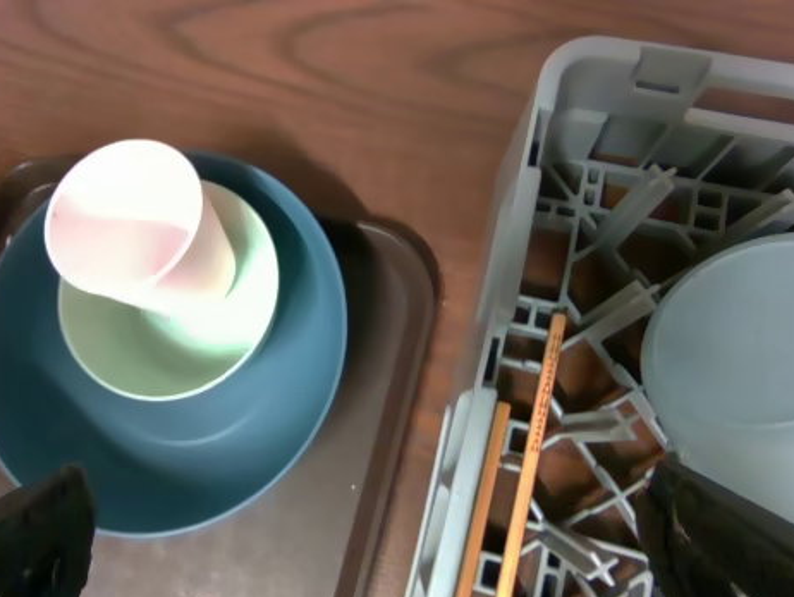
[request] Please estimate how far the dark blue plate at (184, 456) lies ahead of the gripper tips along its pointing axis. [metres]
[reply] 0.178 metres
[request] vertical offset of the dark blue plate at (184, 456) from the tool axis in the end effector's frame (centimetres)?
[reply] 13.5 centimetres down
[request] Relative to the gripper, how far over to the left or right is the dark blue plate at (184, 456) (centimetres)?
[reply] 9.8 centimetres left
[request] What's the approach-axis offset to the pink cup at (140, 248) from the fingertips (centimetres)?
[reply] 19.2 centimetres
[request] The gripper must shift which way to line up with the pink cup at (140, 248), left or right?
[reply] left
